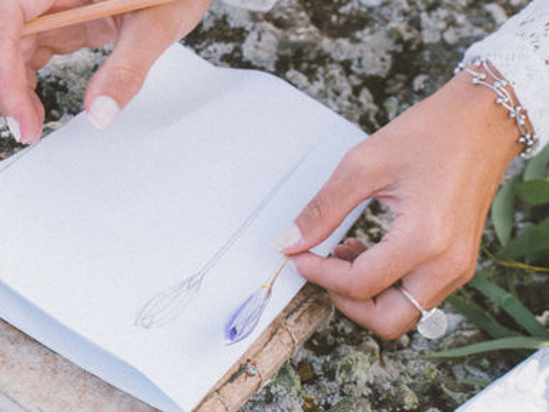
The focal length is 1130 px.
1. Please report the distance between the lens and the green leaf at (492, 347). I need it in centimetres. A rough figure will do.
55
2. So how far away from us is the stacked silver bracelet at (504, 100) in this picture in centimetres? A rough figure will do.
54
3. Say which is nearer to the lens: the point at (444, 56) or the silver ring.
silver ring
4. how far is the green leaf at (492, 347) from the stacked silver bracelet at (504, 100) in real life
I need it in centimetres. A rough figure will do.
12
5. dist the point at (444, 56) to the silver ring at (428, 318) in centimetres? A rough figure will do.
19
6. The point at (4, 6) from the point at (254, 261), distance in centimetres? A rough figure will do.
16
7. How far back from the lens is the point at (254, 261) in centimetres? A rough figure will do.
51
